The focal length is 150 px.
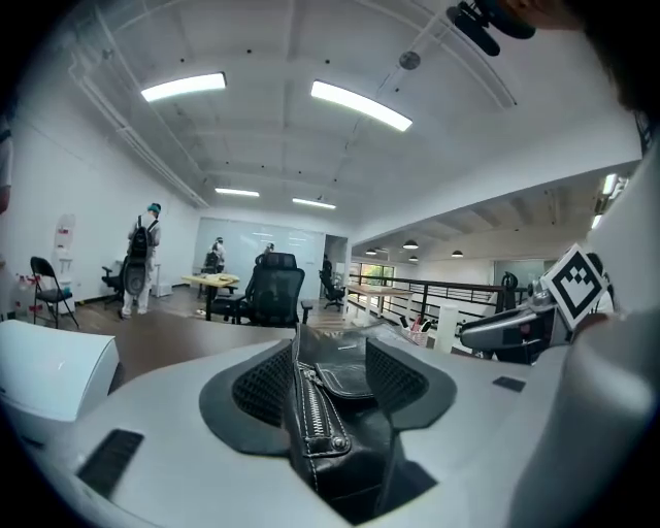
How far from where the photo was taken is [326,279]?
4014 millimetres

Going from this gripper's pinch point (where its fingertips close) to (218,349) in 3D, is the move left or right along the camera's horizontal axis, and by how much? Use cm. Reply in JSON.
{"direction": "left", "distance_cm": 34.6}

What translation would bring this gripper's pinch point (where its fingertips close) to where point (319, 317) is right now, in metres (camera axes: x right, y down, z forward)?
(-0.280, 1.168, 3.291)

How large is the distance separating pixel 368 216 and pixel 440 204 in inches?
106.12

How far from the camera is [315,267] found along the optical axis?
5.387 metres

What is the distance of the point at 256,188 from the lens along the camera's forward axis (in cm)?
469.8

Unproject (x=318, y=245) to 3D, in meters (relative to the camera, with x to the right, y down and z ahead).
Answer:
(-0.463, -0.608, 5.475)

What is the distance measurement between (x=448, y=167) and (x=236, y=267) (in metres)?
5.977

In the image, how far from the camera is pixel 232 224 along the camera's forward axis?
181.59 inches

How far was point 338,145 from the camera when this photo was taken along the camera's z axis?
3.023 metres

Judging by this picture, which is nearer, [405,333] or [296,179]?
[405,333]

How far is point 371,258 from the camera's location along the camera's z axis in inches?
259.44

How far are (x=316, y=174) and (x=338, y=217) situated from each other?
1.880m

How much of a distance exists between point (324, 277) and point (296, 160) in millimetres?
3195

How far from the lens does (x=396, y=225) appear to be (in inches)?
137.32

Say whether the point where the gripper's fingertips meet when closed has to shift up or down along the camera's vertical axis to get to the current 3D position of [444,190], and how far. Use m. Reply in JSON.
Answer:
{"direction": "up", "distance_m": 1.313}

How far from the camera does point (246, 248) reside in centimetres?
474.0

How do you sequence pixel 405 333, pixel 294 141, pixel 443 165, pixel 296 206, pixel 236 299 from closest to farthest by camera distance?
1. pixel 405 333
2. pixel 236 299
3. pixel 443 165
4. pixel 294 141
5. pixel 296 206

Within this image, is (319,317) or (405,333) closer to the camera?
(405,333)

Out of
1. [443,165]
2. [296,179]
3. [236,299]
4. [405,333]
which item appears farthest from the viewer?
[296,179]

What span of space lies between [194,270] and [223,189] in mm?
2773

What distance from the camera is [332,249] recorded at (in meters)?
5.827

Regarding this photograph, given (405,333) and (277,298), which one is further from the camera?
(277,298)

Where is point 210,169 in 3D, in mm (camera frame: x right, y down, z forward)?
(-3536, -2754, 3503)

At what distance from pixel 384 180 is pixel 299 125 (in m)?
2.708

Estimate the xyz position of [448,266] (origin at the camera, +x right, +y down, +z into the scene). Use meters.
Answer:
(5.508, 0.166, 6.360)

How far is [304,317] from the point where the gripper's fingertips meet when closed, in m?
1.245
